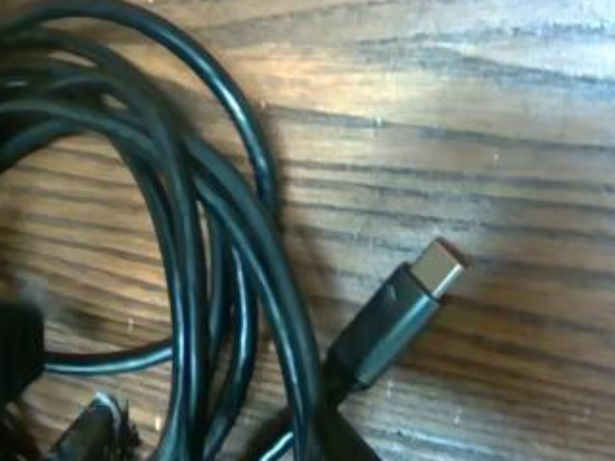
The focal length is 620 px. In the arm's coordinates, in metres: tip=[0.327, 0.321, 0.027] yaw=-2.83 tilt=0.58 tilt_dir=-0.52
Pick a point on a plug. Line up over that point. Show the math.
Plug: at (407, 314)
Where the gripper would land: (272, 394)
Gap right in the picture ~ 0.023 m
Gap up in the picture ~ 0.015 m
Picture right, in the arm's axes = (cos(yaw), sin(yaw)) = (cos(-2.83), sin(-2.83)) = (-0.952, -0.307)
Picture up, in the arm's axes = (-sin(yaw), cos(yaw)) = (0.307, -0.952)
Move = gap right * picture right + gap up * picture up = 0.023 * (-0.952, -0.307) + 0.015 * (0.307, -0.952) = (-0.017, -0.021) m
Goal = tip + move = (0.327, 0.321) + (-0.017, -0.021) = (0.310, 0.300) m
Length of the move = sqrt((-0.017)**2 + (-0.021)**2) = 0.027 m
Lined up to begin with (within 0.02 m)? 0.027 >= 0.02, so no
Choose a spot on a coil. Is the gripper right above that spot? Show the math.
Coil: at (194, 192)
Where the gripper would land: (272, 394)
Gap right in the picture ~ -0.015 m
Gap up in the picture ~ 0.037 m
Picture right, in the arm's axes = (cos(yaw), sin(yaw)) = (cos(-2.83), sin(-2.83)) = (-0.952, -0.307)
Picture up, in the arm's axes = (-sin(yaw), cos(yaw)) = (0.307, -0.952)
Move = gap right * picture right + gap up * picture up = -0.015 * (-0.952, -0.307) + 0.037 * (0.307, -0.952) = (0.026, -0.031) m
Goal = tip + move = (0.327, 0.321) + (0.026, -0.031) = (0.353, 0.290) m
Length of the move = sqrt(0.026**2 + (-0.031)**2) = 0.040 m
Lined up (within 0.02 m)? 0.040 >= 0.02, so no
